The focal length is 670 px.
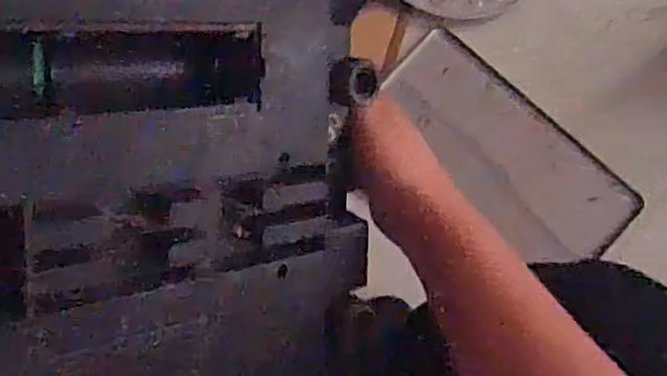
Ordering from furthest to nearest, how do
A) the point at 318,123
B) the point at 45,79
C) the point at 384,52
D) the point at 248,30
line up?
the point at 384,52 → the point at 318,123 → the point at 248,30 → the point at 45,79

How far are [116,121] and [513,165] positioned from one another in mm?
642

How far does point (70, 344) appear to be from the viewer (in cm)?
29.7

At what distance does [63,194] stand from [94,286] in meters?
0.04

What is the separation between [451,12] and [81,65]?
64.2 centimetres

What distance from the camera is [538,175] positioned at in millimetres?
860

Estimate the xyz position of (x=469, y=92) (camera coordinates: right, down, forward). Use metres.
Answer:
(0.164, -0.122, 0.856)

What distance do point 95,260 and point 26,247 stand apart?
0.109 feet

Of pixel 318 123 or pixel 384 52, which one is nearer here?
pixel 318 123

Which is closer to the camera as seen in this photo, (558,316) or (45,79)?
(45,79)

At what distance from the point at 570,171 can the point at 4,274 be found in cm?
71.3

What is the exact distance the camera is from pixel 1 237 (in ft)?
0.92

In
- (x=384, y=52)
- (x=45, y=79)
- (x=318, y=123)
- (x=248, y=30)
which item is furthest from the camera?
(x=384, y=52)

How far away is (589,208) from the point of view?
0.84 metres

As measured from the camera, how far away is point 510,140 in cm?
86.3

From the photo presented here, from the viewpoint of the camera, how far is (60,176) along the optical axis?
294mm

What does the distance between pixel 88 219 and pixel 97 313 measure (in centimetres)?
4.4

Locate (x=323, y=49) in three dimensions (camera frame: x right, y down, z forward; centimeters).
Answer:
(-0.6, -7.4, 35.0)

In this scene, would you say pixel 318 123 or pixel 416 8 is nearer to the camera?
pixel 318 123

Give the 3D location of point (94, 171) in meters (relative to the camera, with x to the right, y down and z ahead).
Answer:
(-0.114, -0.007, 0.303)

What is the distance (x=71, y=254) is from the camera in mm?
299

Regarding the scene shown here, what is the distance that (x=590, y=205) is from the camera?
844 mm

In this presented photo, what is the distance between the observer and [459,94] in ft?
2.81
